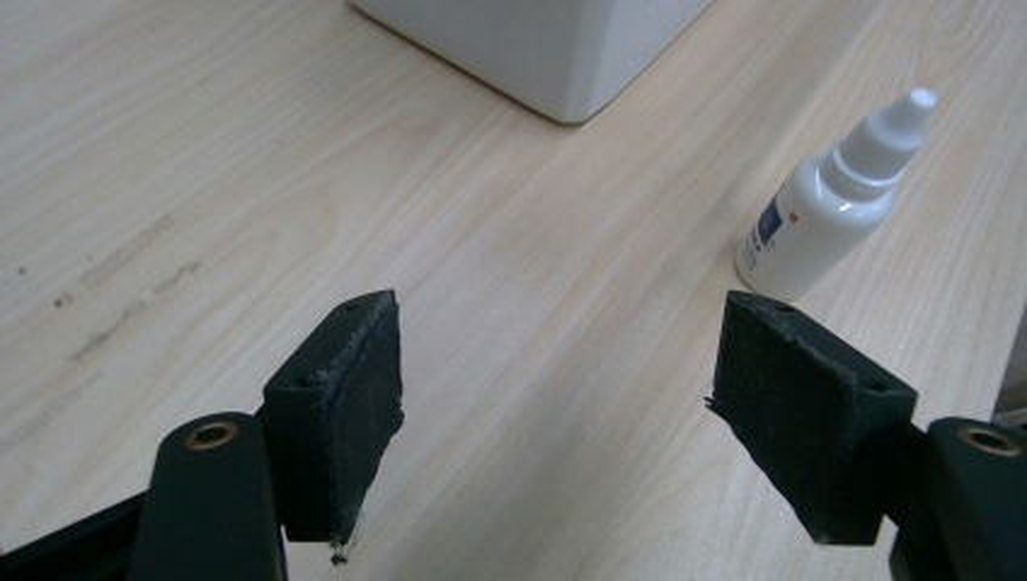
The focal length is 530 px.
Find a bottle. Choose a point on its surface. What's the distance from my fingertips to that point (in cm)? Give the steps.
Where the fingertips would meet: at (558, 325), depth: about 11.4 cm
Bottle: at (829, 206), depth: about 15.7 cm
Ahead = object depth - fingertip depth = 15.7 - 11.4 = 4.3 cm
Right of the fingertips: about 8.5 cm
Down from the fingertips: about -3.3 cm
Distance = sqrt(ahead^2 + right^2 + down^2) = sqrt(4.3^2 + 8.5^2 + (-3.3)^2) = 10.1 cm
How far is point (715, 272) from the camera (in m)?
0.207
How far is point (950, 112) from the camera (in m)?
0.256
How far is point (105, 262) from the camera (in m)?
0.199
